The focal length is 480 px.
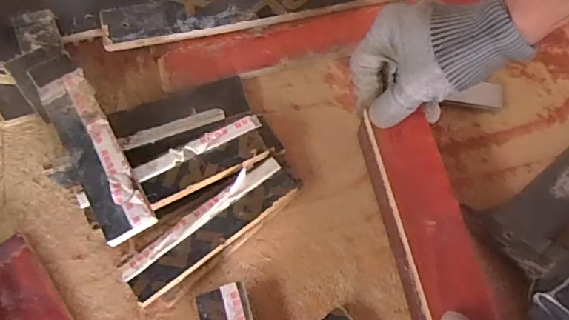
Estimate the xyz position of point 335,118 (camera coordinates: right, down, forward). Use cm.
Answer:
(5.1, -4.2, 48.2)

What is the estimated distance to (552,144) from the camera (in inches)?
18.30

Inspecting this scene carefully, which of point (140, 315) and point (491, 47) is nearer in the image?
point (491, 47)

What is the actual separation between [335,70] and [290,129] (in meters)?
0.08

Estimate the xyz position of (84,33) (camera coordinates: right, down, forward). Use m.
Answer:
(-0.210, -0.132, 0.506)

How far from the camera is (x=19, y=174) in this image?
463 mm

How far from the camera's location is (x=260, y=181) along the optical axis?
43.0 cm

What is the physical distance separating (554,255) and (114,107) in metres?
0.42

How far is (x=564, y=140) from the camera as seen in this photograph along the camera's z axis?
0.47 meters

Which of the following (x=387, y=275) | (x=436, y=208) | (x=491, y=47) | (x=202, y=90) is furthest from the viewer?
(x=202, y=90)

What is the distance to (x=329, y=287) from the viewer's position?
1.393 ft

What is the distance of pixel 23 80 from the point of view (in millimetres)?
457

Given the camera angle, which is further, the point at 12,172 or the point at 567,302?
the point at 12,172

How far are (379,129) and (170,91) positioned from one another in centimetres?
20.9

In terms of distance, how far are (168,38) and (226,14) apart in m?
0.06

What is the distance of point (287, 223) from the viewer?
445mm

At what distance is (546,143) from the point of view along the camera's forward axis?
1.527 ft

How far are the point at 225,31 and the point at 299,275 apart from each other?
0.830ft

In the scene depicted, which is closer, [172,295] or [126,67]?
[172,295]

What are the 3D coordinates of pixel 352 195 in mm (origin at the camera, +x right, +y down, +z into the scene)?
(63, 34, 451)

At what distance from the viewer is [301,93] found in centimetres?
49.0

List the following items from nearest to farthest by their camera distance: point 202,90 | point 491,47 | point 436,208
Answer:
point 491,47 → point 436,208 → point 202,90

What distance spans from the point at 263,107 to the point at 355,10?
143 mm
